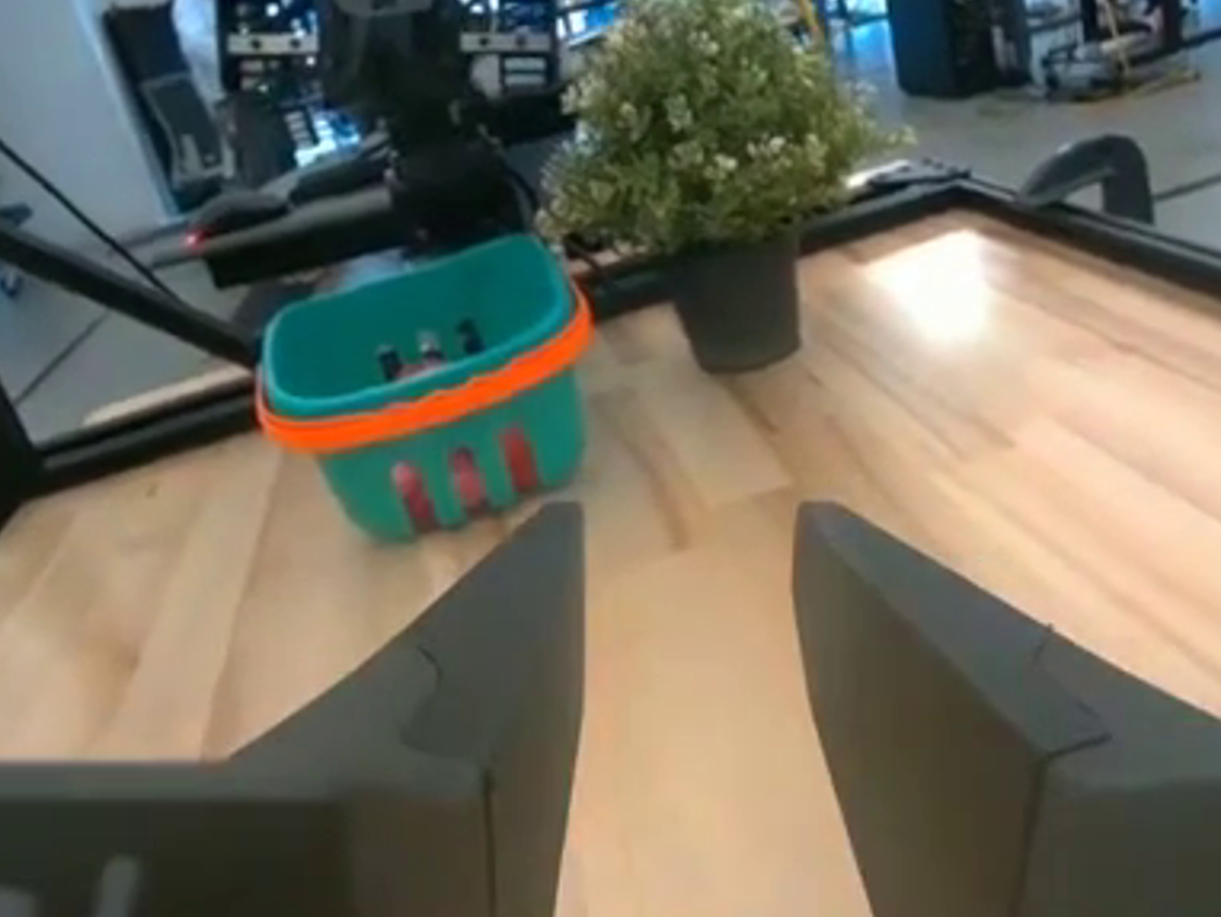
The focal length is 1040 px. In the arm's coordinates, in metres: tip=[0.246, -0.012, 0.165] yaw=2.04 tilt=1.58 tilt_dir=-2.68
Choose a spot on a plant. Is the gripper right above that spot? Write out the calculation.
Plant: pixel (723, 142)
Where the gripper would land: below the picture
Offset right in the picture ≈ 0.042 m
Offset up in the picture ≈ 0.436 m
Picture right, in the arm's axes = (cos(yaw), sin(yaw)) = (cos(2.04), sin(2.04)) = (-0.452, 0.892)
Picture up, in the arm's axes = (-sin(yaw), cos(yaw)) = (-0.892, -0.452)
Move = offset right * picture right + offset up * picture up = 0.042 * (-0.452, 0.892) + 0.436 * (-0.892, -0.452) = (-0.408, -0.160) m
New position = tip + move = (0.246, -0.012) + (-0.408, -0.160) = (-0.162, -0.172) m
Length of the move = sqrt((-0.408)^2 + (-0.160)^2) = 0.438 m
Lined up (within 0.02 m)? 0.438 >= 0.02, so no
